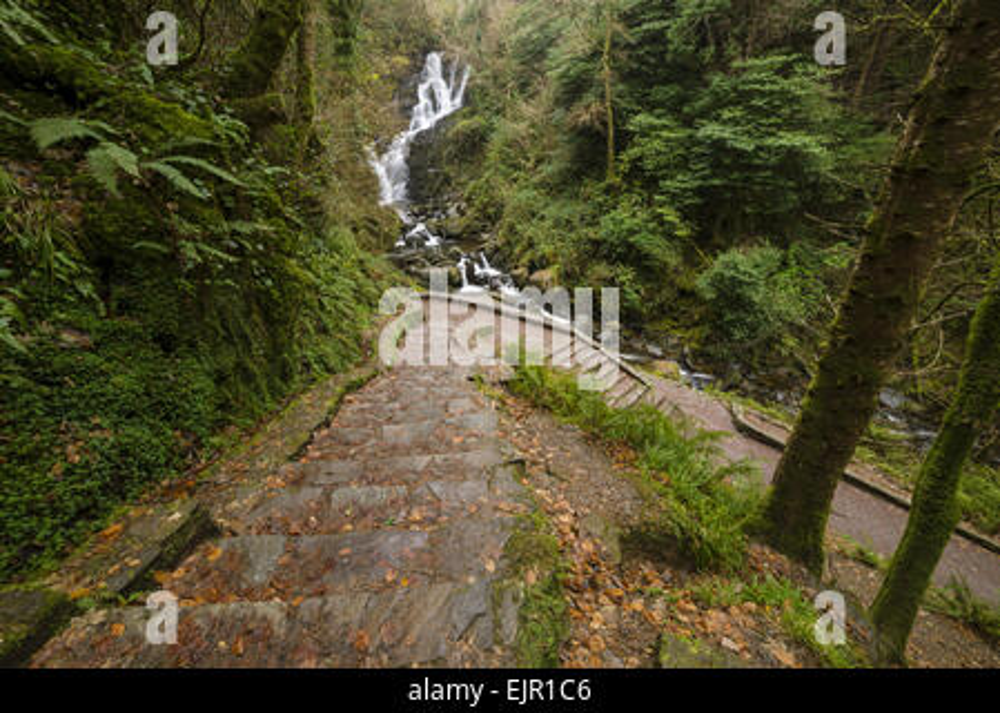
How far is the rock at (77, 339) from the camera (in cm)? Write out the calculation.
Edge pixels: (59, 336), (92, 342)
Physical size ≈ 23.1 cm
Size in the image = √((92 - 59)² + (342 - 336)²) = 34 px
Focal length ≈ 380 px
Depth = focal length · physical size / size in the image = 380 · 23.1 / 34 = 258.2 cm
